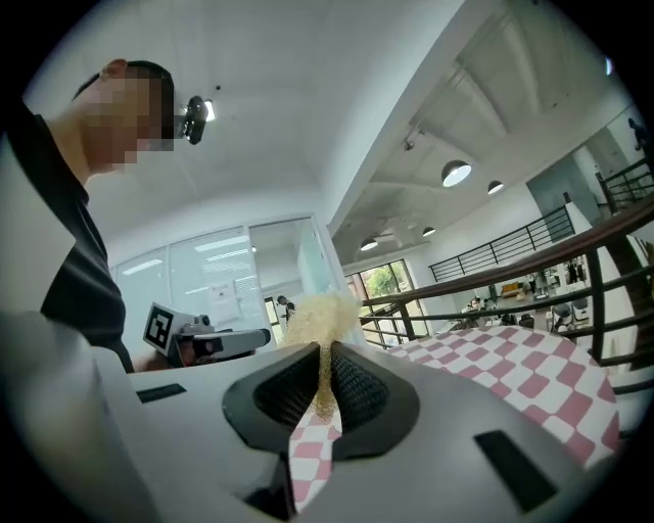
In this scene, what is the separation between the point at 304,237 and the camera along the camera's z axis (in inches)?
87.90

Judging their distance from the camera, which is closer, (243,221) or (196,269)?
(196,269)

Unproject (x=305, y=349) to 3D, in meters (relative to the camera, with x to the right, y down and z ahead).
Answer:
(-0.015, 0.057, 0.095)

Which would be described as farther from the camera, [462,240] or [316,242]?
[462,240]

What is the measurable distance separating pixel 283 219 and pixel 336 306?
203.8 centimetres

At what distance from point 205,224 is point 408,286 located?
7100 millimetres

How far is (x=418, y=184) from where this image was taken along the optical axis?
3938mm

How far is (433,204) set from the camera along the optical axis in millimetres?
5171

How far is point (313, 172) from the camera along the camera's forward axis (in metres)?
2.253

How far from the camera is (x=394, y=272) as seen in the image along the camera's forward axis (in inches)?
249.39

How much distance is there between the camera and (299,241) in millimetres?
2314

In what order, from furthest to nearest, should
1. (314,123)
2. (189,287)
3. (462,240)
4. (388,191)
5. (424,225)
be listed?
(424,225), (462,240), (388,191), (314,123), (189,287)

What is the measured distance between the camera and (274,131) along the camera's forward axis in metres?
1.695

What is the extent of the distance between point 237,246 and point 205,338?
181.6 centimetres

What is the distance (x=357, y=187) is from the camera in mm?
1483

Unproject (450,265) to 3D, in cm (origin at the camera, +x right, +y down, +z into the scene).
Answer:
(504.3, -0.7, 535.2)

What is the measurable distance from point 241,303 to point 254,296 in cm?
16.8

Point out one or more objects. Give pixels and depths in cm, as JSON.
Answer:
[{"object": "sponge", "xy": [326, 319], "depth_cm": 10.6}]
